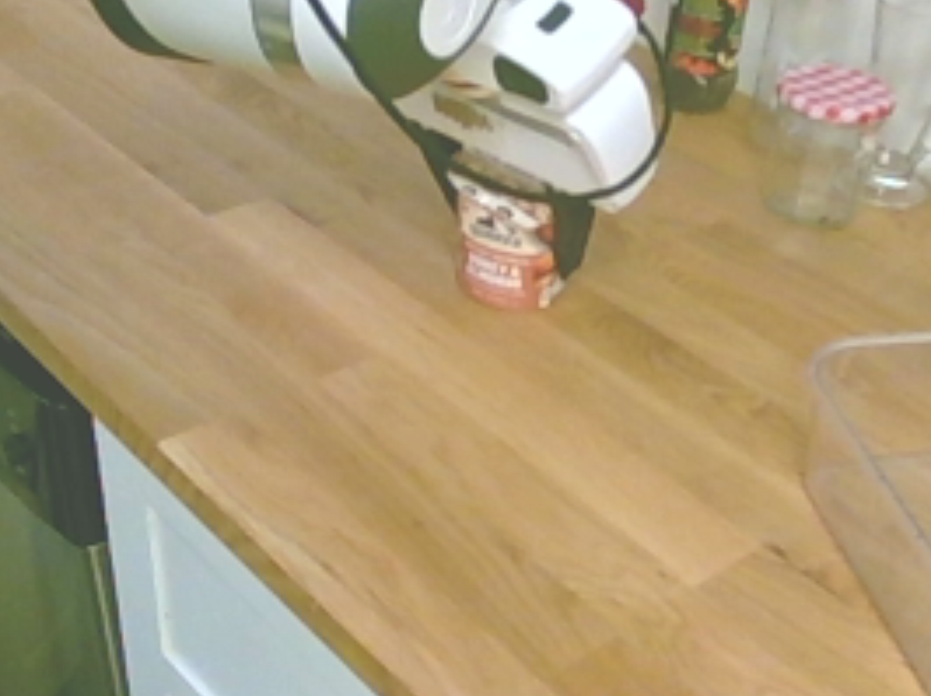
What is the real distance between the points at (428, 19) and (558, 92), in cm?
10.5
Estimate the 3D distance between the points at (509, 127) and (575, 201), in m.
0.057
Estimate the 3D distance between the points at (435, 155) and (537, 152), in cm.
10.9
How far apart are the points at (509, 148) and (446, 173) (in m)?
0.091
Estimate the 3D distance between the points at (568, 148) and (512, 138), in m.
0.041
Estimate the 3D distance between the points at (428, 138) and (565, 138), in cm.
13.0
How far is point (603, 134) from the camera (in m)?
0.689
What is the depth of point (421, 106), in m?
0.778
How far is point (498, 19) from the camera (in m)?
0.666
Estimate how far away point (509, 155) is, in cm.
75.8
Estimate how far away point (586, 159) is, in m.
0.711
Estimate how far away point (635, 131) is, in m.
0.707
